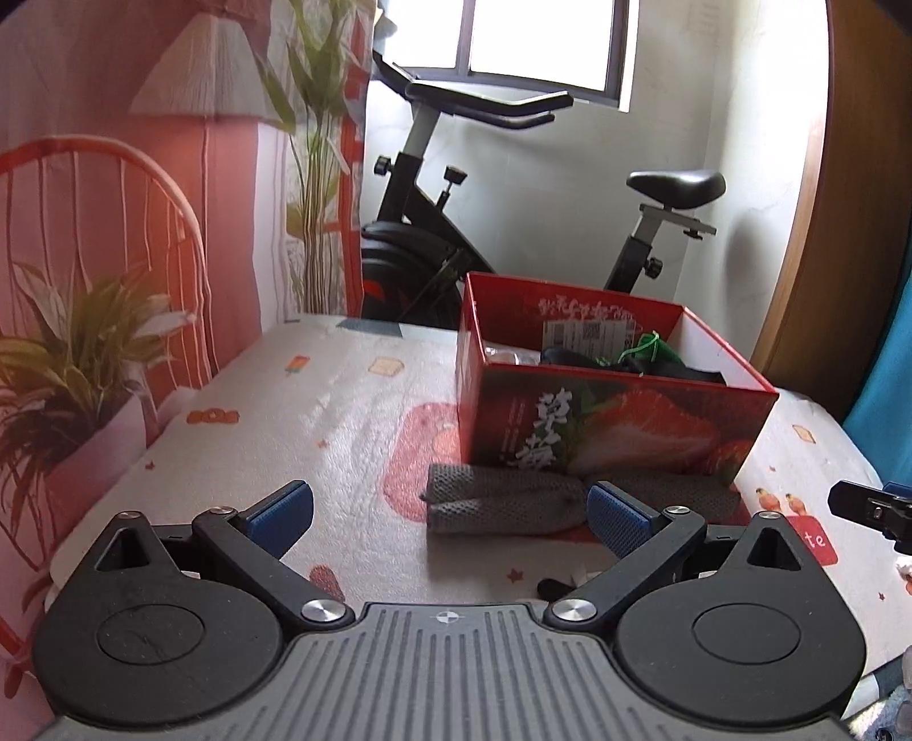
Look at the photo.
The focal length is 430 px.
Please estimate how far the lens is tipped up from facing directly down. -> 61°.
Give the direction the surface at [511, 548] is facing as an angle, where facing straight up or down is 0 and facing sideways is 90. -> 0°.
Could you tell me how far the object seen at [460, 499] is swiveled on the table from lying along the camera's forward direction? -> 80°.
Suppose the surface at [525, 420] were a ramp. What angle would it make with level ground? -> 90°.
